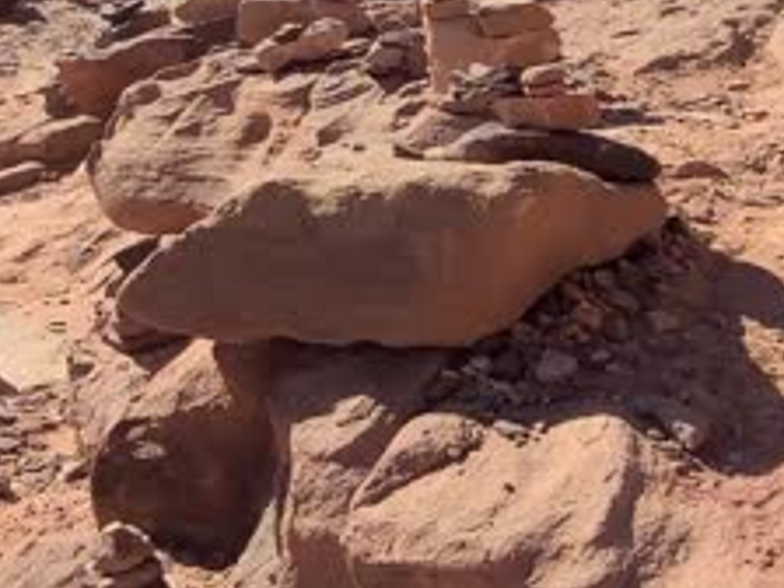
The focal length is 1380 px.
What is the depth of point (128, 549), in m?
4.715
